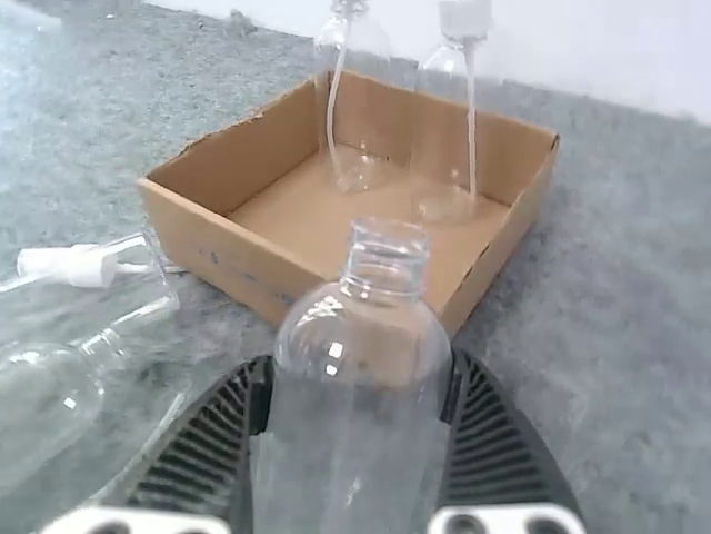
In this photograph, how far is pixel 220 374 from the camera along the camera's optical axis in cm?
22.6

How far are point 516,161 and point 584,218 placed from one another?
59 millimetres

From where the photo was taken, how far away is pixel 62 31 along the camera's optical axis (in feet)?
1.700

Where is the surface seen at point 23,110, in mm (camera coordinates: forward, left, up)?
(402, 275, 126)

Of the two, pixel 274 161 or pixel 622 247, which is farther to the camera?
pixel 274 161

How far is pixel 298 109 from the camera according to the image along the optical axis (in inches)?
12.50

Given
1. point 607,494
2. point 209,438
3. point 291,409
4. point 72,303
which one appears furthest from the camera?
point 72,303

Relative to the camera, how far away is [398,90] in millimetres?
292

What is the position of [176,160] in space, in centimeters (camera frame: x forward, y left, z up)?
(25.5, 9.6, 5.4)

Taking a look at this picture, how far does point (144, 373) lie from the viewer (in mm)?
227

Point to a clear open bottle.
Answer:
(358, 335)

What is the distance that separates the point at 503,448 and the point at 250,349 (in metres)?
0.165

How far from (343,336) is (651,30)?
36.9cm

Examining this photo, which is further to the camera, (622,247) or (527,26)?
(527,26)

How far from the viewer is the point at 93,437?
20.5 cm

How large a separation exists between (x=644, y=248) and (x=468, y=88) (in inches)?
5.42

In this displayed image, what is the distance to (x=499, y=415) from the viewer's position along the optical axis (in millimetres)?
100

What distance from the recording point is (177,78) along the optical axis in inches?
17.23
